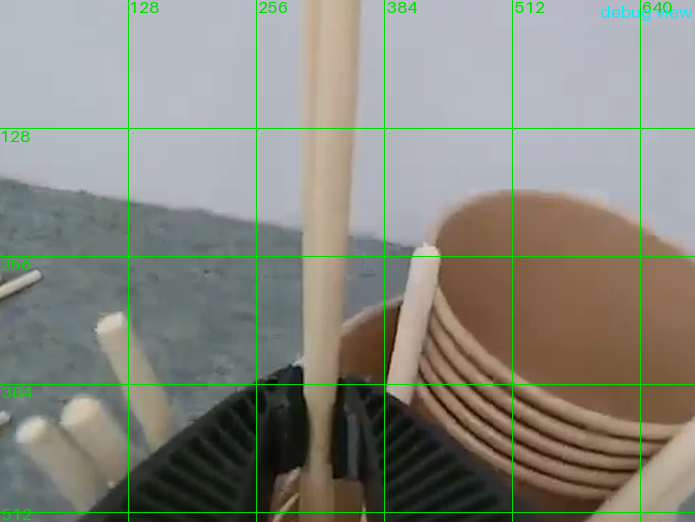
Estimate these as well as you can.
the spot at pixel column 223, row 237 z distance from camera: 40.8cm
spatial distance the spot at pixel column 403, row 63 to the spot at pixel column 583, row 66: 10.6cm
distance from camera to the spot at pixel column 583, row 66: 38.9cm
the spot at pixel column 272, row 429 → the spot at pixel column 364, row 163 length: 33.6cm
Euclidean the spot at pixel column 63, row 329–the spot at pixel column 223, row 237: 11.3cm
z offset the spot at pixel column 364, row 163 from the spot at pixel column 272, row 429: 32.2cm
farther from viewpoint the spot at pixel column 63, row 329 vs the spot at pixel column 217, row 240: the spot at pixel column 217, row 240
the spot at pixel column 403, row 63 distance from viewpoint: 38.8cm
